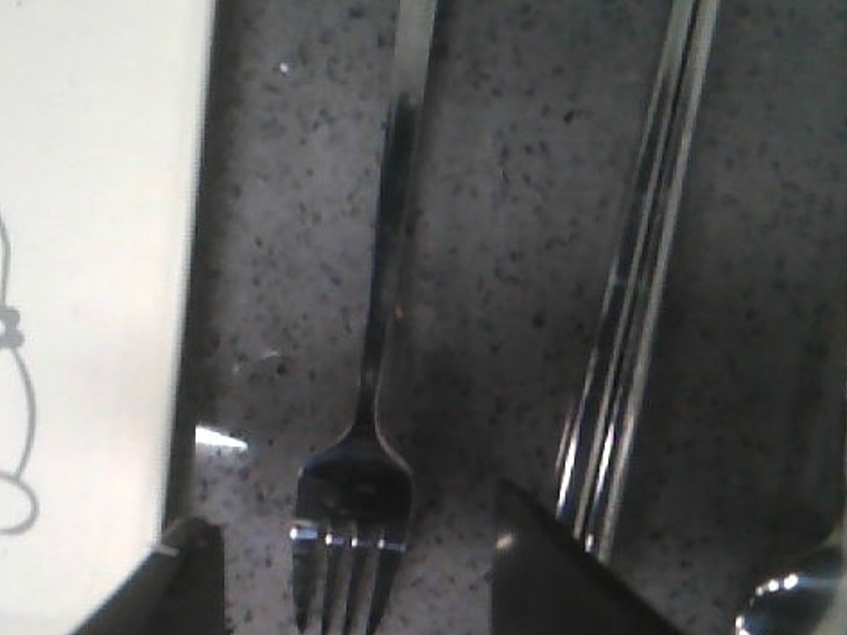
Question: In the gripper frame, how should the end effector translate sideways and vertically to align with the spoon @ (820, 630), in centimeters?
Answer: 9.9 cm right, then 5.6 cm down

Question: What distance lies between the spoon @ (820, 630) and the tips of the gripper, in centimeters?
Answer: approximately 12.9 cm

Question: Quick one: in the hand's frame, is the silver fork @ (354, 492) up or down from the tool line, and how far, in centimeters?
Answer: 2.6 cm down

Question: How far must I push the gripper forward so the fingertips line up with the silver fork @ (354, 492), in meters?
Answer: approximately 0.067 m

